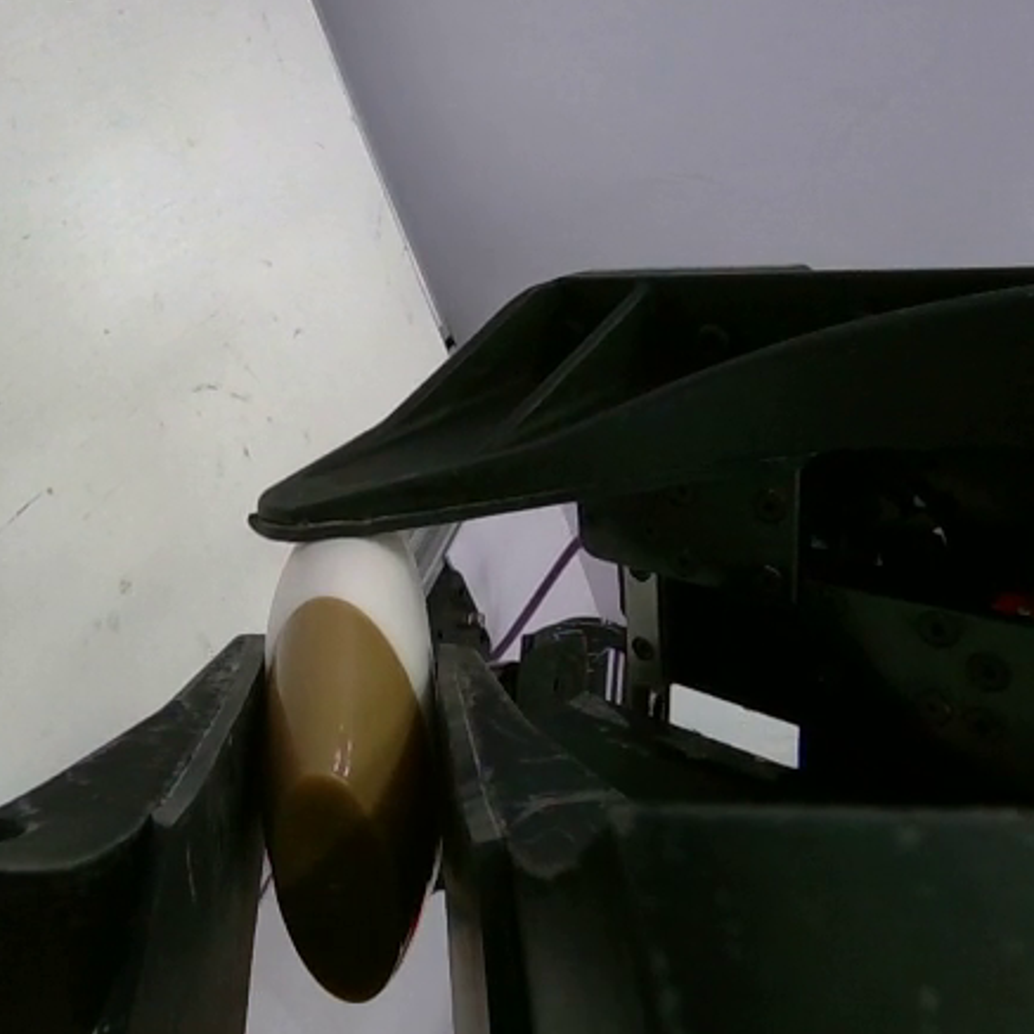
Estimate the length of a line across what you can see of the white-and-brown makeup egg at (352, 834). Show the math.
True size ≈ 6.2 cm
Edge pixels: (339, 540), (360, 1001)
Apparent size = √((360 − 339)² + (1001 − 540)²) = 461 px
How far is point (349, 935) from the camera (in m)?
0.106
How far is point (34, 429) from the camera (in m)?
0.332
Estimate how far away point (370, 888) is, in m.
0.104
